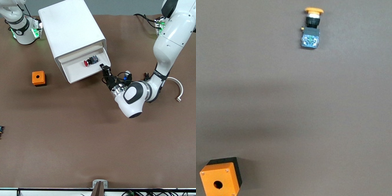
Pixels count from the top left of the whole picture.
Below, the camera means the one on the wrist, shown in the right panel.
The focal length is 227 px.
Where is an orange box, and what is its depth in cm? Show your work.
Position in the image: (220, 181)
Opposite edges: (202, 182), (240, 176)
Apparent span = √((240 − 202)² + (182 − 176)²) = 38 px
Physical span ≈ 9.1 cm
Depth = focal length × physical span / apparent span = 227 × 9.1 / 38 = 54.4 cm
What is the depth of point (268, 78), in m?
0.518
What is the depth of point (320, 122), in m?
0.542
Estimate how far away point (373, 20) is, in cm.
47.7
